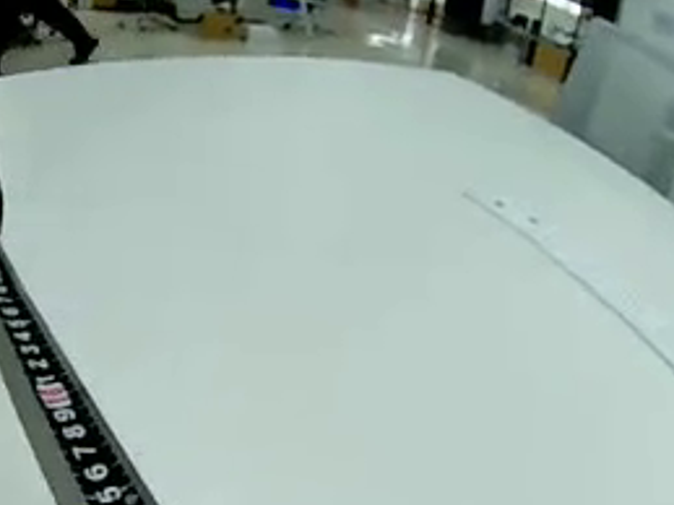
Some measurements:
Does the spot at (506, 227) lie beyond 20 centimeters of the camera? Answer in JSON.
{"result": true}
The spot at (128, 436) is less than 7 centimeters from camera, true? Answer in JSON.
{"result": false}
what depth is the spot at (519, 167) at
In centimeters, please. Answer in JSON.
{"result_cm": 57.1}
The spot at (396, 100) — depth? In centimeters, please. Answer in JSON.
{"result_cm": 69.4}
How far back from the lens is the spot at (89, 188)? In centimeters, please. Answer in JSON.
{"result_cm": 34.8}
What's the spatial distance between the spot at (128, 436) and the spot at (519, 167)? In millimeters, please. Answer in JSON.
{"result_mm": 504}
